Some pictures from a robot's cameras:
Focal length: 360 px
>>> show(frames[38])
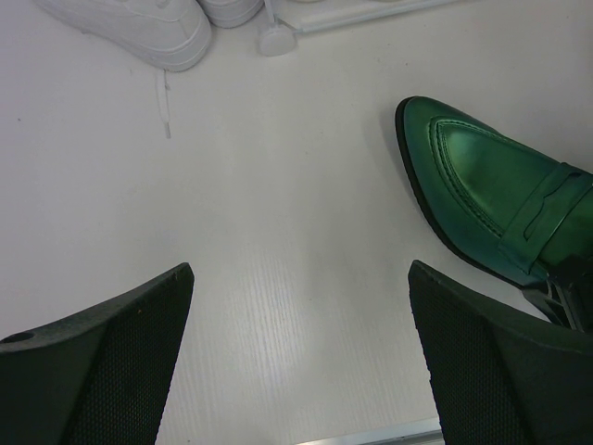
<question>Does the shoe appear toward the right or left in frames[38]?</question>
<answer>right</answer>
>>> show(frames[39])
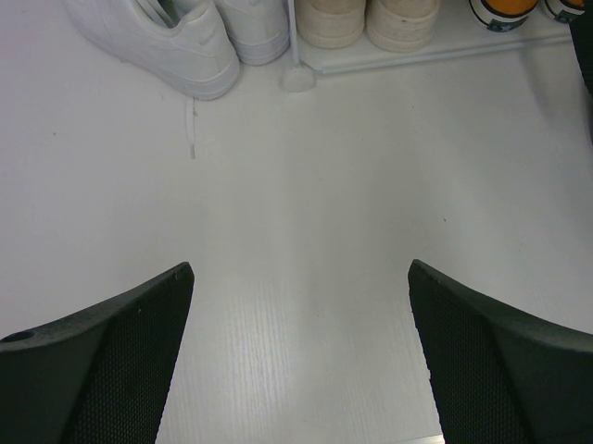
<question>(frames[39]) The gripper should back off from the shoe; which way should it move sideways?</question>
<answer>right</answer>
